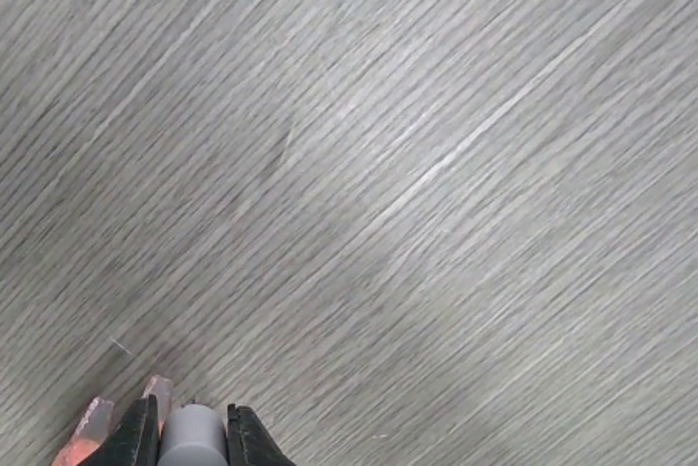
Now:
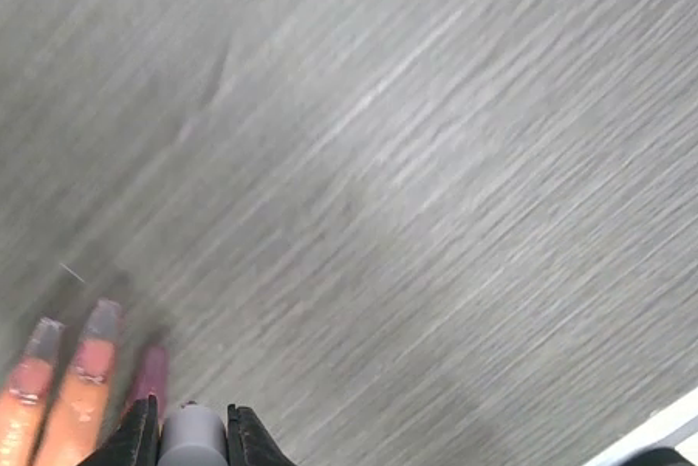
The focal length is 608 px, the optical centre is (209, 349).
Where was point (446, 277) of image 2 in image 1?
[505, 348]
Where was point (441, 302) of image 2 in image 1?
[499, 373]
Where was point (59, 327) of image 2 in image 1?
[108, 405]
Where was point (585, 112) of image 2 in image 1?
[653, 184]
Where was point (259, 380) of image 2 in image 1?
[310, 451]
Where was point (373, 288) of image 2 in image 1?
[431, 360]
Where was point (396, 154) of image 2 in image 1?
[460, 227]
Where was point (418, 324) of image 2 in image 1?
[475, 394]
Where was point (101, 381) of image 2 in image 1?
hidden
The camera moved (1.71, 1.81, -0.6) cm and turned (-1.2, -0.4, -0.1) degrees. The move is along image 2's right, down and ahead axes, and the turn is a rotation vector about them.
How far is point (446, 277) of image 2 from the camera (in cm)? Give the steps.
In image 1: (505, 348)
Lens distortion: small
With the camera's turn undone = (505, 348) rotated by (1.2, 0.4, 0.1) degrees = (510, 336)
Disparity in x = 510 - 446 = 64 px
Pixels from centre = 510 - 209 = 301 px
Depth = (focal length × move right - pixels from centre × move ahead) / disparity = (608 × 1.71 - 301 × (-0.6)) / 64 = (1039.68 - (-180.6)) / 64 = 1220.28 / 64 = 19.1 cm
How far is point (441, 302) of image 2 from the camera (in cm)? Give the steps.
In image 1: (499, 373)
Lens distortion: small
With the camera's turn undone = (499, 373) rotated by (1.2, 0.4, 0.1) degrees = (504, 361)
Disparity in x = 504 - 441 = 63 px
Pixels from centre = 504 - 209 = 295 px
Depth = (focal length × move right - pixels from centre × move ahead) / disparity = (608 × 1.71 - 295 × (-0.6)) / 63 = (1039.68 - (-177)) / 63 = 1216.68 / 63 = 19.3 cm
